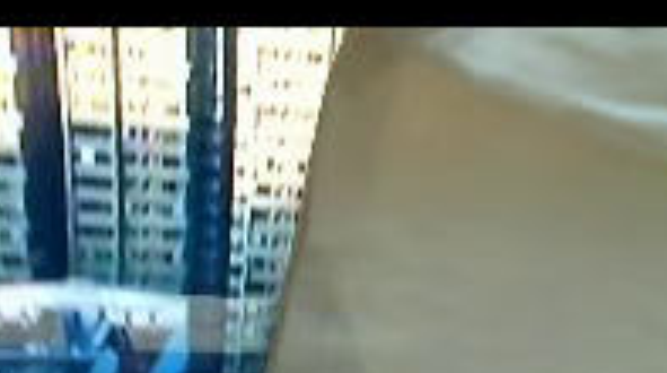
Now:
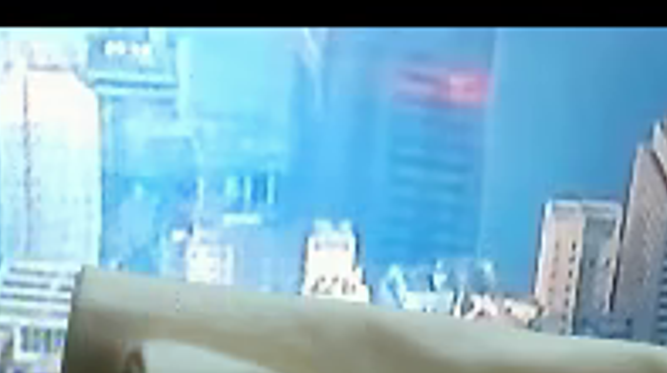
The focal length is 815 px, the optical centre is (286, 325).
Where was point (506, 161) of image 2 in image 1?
out of view
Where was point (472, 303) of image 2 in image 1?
out of view
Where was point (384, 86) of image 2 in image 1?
out of view
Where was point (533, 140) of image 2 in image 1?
out of view
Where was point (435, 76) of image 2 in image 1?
out of view
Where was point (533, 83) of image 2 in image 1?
out of view
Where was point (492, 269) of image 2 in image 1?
out of view
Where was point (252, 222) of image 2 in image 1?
out of view
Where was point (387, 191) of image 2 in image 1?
out of view
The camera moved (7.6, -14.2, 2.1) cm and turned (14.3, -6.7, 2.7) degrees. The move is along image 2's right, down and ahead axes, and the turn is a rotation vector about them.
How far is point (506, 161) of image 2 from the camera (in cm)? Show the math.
In image 1: out of view, so can't triangulate
Depth ≈ 20.2 cm
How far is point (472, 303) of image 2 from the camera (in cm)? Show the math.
In image 1: out of view, so can't triangulate
Depth ≈ 20.9 cm
